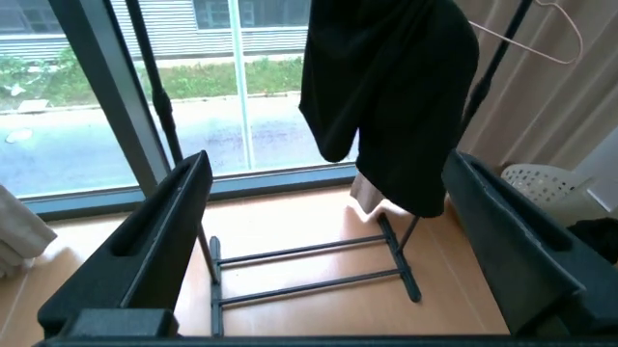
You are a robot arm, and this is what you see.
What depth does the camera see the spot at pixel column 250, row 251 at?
55.6 in
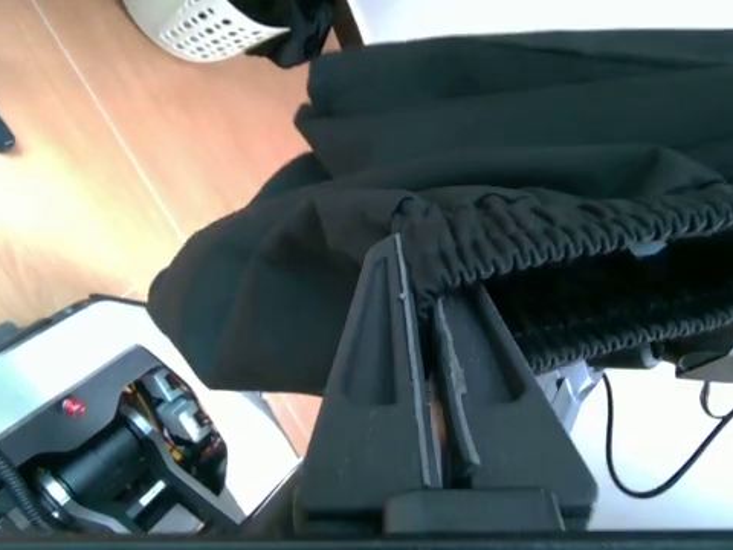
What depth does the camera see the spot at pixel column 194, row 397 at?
38.2 in
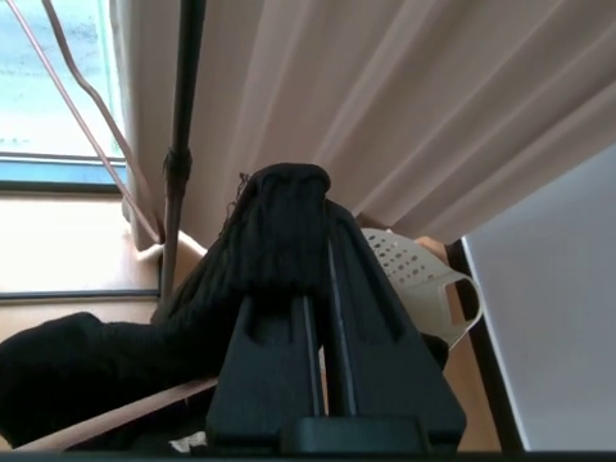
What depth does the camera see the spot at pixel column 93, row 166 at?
51.6 in
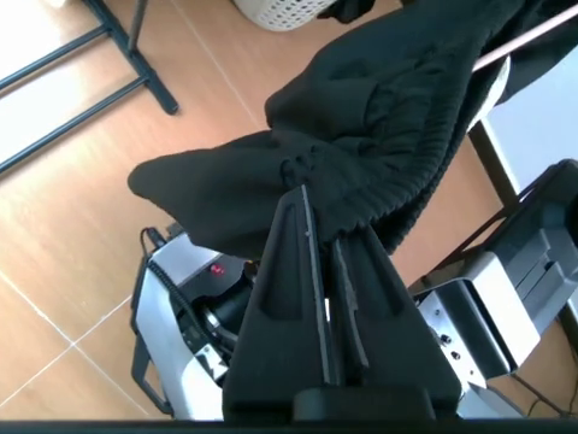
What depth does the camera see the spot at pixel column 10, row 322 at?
41.4 in
